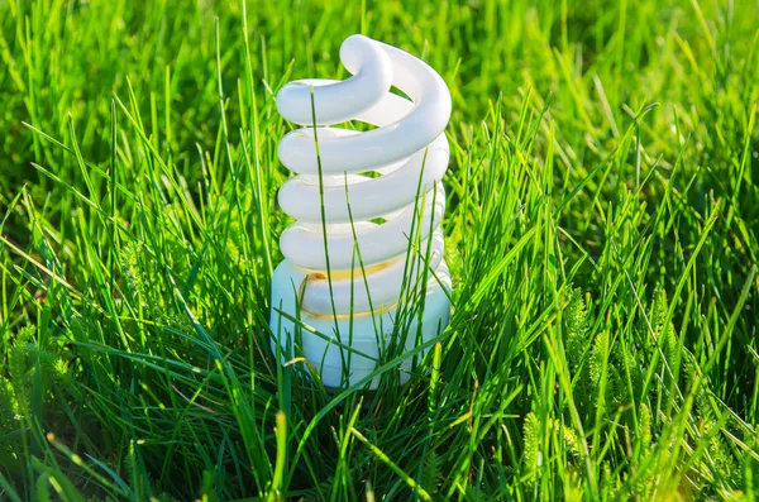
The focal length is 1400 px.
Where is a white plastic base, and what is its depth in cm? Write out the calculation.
Location: (349, 330)
Edge pixels: (271, 328), (443, 329)
Apparent size = sqrt((443 - 271)**2 + (329 - 328)**2) = 172 px
Actual size ~ 5.2 cm
Depth = focal length * actual size / apparent size = 1400 * 5.2 / 172 = 42.3 cm
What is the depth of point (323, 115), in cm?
39.7
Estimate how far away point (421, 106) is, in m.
0.401
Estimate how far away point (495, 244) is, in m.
0.434
